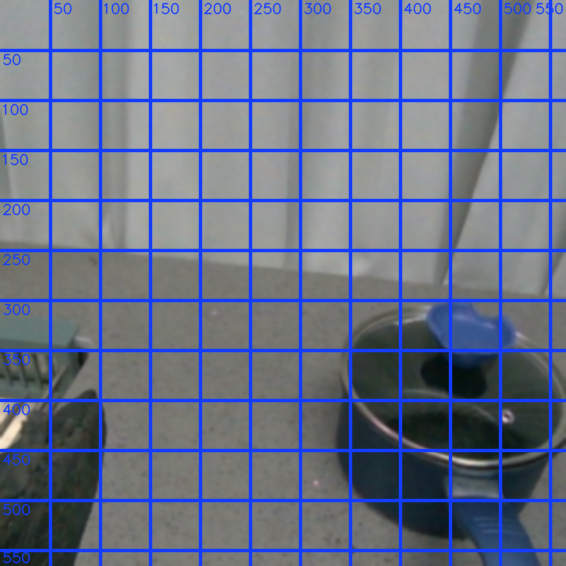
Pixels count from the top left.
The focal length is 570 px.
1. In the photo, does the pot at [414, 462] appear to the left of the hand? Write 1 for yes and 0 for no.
0
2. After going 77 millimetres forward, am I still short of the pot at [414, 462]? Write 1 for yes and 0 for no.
1
